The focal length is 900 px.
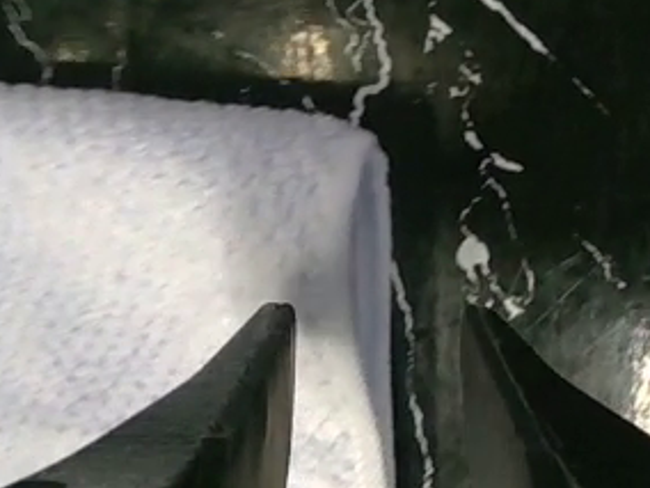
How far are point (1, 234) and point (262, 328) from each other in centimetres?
8.2

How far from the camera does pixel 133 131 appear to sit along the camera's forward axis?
172mm

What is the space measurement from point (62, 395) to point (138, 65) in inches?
2.95

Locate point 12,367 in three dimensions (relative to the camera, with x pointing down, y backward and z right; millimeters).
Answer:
(27, -202, -68)

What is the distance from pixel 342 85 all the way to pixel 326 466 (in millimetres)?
76

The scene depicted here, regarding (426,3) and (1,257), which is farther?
(1,257)

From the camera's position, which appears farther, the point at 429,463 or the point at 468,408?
the point at 429,463

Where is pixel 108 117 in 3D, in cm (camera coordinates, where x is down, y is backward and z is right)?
(-2.4, -17.5, -4.1)

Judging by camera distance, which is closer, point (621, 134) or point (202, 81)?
point (621, 134)

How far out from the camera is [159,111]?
173 millimetres

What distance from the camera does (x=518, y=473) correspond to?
3.46 inches

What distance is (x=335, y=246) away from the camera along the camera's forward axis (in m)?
0.16

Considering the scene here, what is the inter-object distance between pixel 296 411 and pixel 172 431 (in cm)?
8.8

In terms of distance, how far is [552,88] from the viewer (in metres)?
0.15

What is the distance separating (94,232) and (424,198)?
0.217 ft

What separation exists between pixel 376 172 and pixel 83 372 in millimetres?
80

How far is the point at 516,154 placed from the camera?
15.7 centimetres

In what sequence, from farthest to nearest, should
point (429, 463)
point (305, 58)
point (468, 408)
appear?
point (429, 463) > point (305, 58) > point (468, 408)

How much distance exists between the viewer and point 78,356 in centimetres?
19.5

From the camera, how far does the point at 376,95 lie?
0.16m

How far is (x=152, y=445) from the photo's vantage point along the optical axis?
89 millimetres

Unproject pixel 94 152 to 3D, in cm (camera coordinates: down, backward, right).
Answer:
(-1.8, -17.5, -4.4)

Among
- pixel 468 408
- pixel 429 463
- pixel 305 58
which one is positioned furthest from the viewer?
pixel 429 463
